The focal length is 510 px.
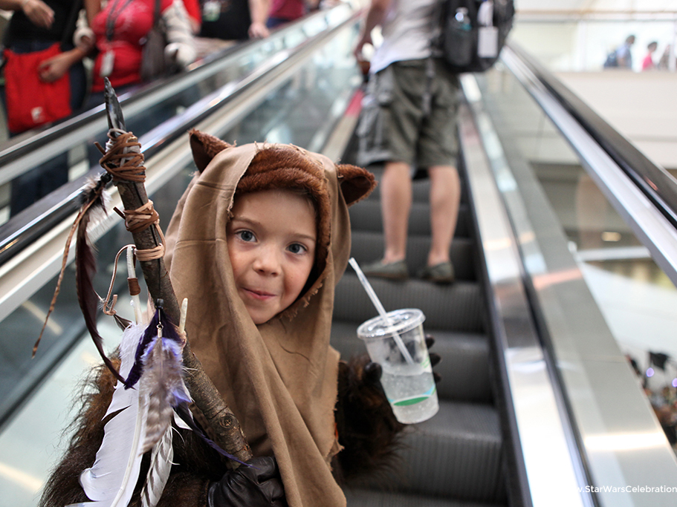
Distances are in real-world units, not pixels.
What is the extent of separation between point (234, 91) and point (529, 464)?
194cm

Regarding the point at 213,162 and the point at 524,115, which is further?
the point at 524,115

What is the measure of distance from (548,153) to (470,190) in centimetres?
51

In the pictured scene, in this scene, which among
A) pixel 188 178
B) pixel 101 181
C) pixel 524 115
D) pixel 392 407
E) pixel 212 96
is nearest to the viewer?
pixel 101 181

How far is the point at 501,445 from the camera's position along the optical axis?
1648mm

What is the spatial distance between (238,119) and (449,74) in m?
1.04

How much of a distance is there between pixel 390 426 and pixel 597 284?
1721 millimetres

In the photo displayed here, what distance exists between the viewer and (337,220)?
1.08m

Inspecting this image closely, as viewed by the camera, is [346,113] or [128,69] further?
[346,113]

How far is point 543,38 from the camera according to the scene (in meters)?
6.86

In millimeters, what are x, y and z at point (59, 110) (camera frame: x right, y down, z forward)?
(-1293, -662, 2335)

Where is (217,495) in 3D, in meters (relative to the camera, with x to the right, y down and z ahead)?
(-0.19, 0.38, 0.79)

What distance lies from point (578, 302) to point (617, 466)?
0.82m

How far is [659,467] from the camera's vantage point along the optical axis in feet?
4.30

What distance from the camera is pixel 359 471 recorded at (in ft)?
4.13

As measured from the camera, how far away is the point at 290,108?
3663mm

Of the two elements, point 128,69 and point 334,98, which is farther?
point 334,98

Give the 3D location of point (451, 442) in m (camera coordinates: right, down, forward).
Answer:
(0.37, 0.63, 1.68)

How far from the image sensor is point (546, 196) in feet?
9.52

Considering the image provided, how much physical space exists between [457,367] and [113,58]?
2.12 m

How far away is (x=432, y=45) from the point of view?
2.39 m

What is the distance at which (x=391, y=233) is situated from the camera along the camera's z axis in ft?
7.98

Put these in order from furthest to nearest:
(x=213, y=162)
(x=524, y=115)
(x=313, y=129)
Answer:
(x=313, y=129) → (x=524, y=115) → (x=213, y=162)
